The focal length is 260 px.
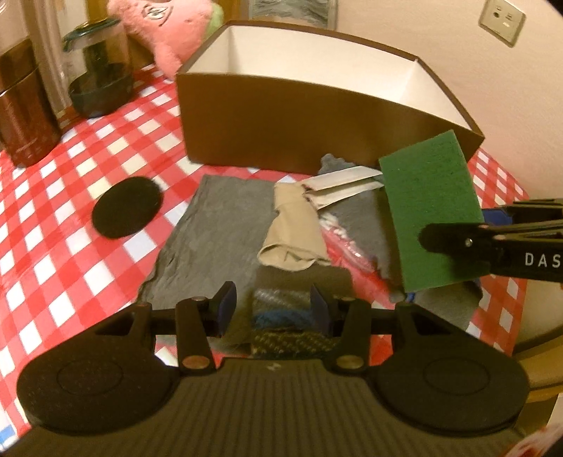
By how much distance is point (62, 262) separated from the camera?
8.13 inches

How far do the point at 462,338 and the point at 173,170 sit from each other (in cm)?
30.8

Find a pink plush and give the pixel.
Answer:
(169, 27)

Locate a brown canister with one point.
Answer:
[25, 105]

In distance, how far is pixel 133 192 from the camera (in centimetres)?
26.0

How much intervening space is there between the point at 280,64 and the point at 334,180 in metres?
0.284

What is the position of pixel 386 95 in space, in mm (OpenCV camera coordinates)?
(215, -244, 427)

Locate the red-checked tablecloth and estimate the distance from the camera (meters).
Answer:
[52, 210], 0.237 meters

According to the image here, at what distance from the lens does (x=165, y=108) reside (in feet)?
1.181

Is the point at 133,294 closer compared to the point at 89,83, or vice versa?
the point at 133,294

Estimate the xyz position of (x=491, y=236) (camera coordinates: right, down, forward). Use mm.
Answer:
(119, 7, 108)

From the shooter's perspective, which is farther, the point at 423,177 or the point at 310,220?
the point at 310,220

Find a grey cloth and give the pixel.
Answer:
[218, 225]

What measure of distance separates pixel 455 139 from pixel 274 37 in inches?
13.68

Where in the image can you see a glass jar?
(98, 81)

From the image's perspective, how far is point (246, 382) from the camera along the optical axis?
0.174 ft

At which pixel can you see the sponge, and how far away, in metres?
(429,210), 0.161 metres

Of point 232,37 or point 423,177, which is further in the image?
point 232,37

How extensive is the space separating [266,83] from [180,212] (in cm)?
15.4

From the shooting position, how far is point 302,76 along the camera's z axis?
419 mm

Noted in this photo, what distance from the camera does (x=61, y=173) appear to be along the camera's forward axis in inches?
10.64

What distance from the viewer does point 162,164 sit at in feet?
0.970

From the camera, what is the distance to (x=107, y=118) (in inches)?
13.40
